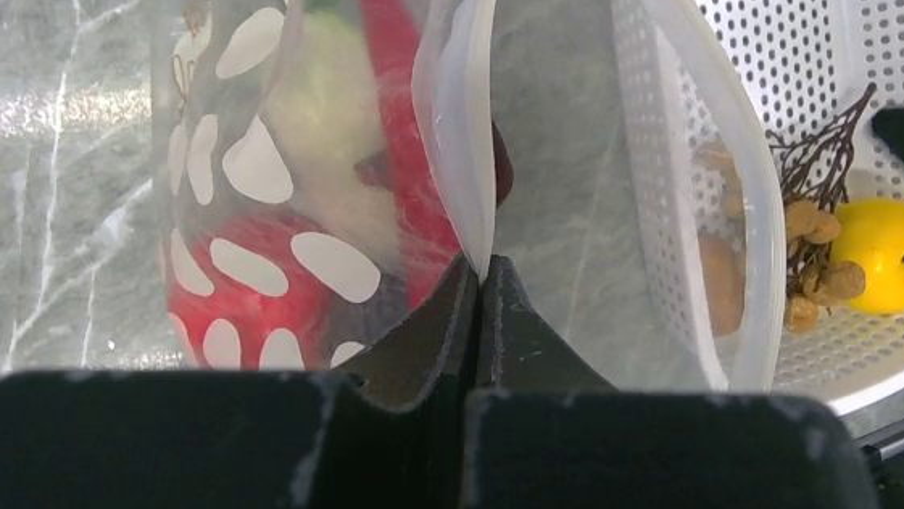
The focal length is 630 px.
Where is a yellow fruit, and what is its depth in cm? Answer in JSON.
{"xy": [890, 237], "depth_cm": 40.3}
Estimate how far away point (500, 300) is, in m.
0.110
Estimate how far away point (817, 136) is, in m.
0.430
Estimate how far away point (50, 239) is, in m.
0.296
